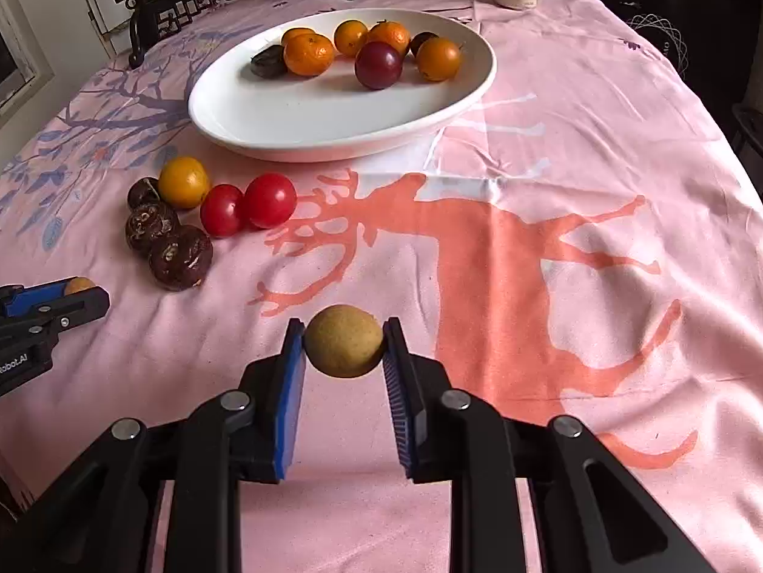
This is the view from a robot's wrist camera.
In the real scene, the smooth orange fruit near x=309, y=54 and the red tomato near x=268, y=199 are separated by 0.166 meters, point to point.
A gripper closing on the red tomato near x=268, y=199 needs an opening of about 0.029 meters.
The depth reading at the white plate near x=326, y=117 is 0.274 meters.
